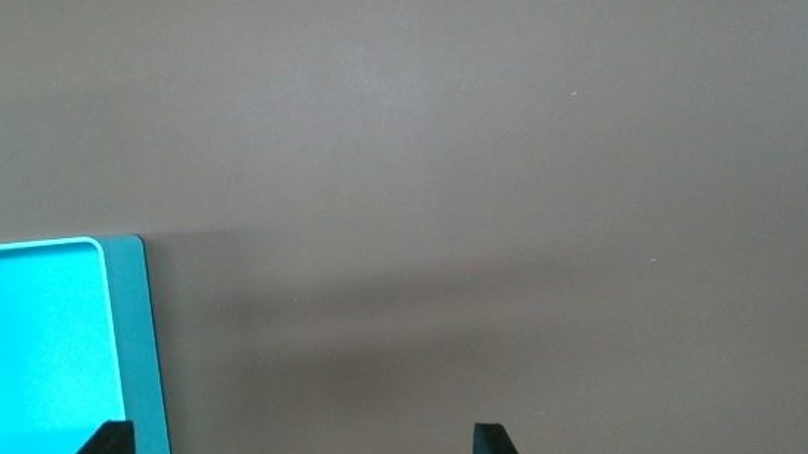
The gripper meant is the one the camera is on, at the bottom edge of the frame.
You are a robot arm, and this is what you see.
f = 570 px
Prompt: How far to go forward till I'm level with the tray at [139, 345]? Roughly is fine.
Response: 0.35 metres

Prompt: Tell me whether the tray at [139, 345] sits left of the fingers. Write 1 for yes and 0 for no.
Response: 1

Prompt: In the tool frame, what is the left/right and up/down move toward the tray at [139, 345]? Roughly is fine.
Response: left by 0.18 metres and down by 0.09 metres

